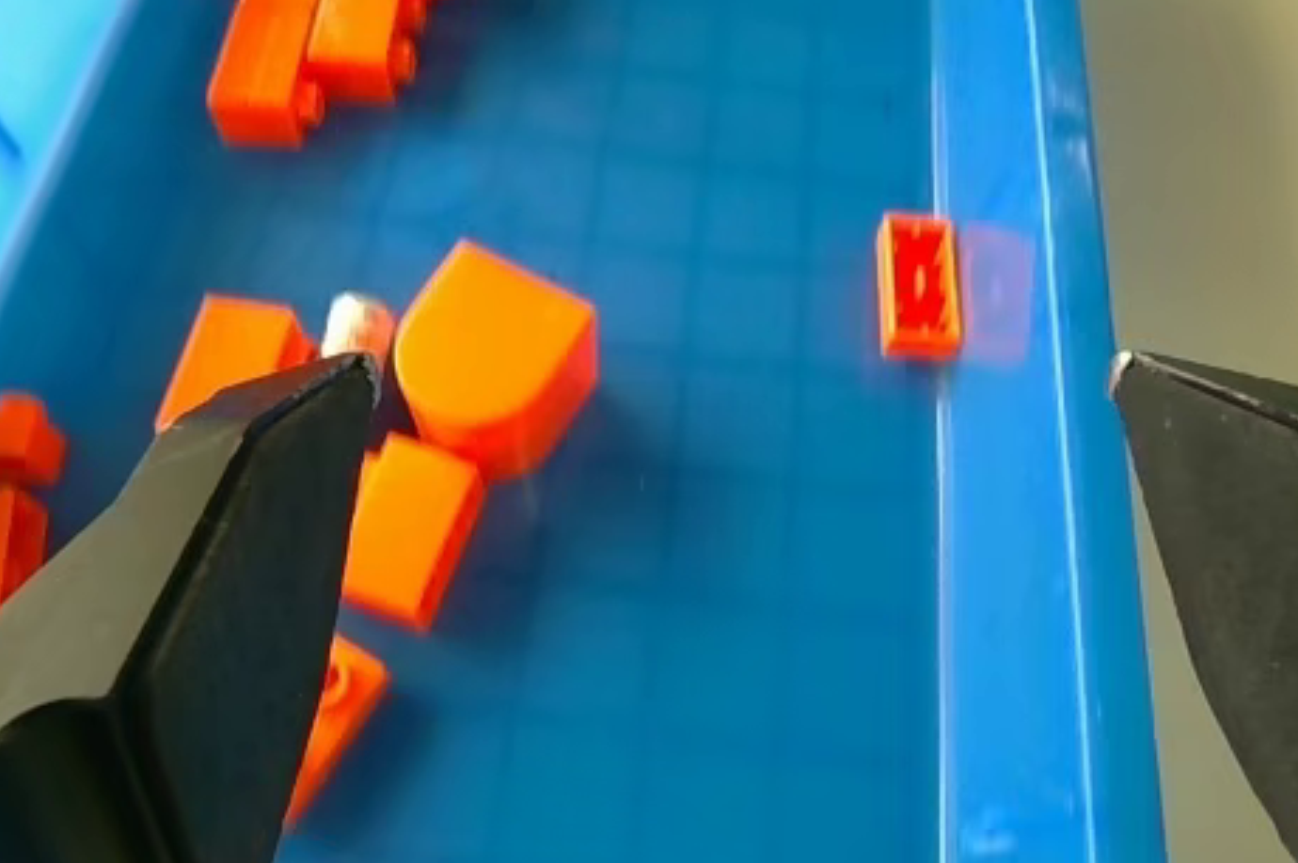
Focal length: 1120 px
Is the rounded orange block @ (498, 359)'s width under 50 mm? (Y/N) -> Y
